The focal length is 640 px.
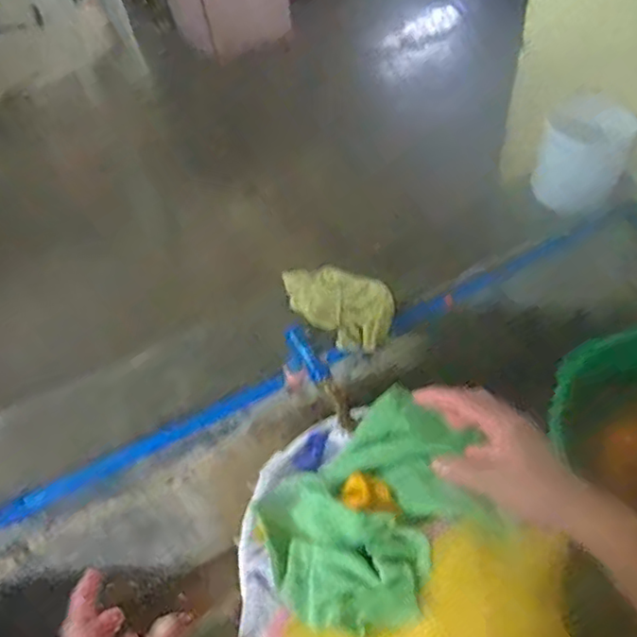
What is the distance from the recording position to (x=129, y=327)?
2.78 metres

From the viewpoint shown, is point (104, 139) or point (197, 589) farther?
point (104, 139)

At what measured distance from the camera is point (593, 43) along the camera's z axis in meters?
1.15

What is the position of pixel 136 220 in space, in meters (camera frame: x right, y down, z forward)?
(-0.775, -0.418, 2.735)

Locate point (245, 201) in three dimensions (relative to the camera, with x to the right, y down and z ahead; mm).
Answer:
(-328, -525, 2862)

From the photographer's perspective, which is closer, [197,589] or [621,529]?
[621,529]

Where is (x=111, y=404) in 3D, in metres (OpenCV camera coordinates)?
(-0.321, 0.134, 1.006)

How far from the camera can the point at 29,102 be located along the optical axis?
2445 mm

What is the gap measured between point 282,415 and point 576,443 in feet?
1.90

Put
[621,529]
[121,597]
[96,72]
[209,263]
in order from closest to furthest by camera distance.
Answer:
[621,529], [121,597], [96,72], [209,263]

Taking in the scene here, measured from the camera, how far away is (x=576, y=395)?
1218 mm

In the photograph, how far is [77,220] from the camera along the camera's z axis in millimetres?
2658

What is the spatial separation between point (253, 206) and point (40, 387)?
1.17 m

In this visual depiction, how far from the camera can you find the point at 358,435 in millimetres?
1002

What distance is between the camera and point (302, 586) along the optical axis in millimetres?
875

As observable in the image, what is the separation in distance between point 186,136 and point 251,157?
0.30 metres

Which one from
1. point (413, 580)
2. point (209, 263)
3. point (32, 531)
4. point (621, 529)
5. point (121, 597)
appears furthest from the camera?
point (209, 263)

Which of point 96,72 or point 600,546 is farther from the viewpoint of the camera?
point 96,72

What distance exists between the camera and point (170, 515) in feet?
3.98

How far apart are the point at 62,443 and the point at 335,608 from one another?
1.605ft

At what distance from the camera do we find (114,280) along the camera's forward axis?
276.5 centimetres

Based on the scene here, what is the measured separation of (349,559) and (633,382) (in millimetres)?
656

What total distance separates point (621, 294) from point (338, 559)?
748 mm
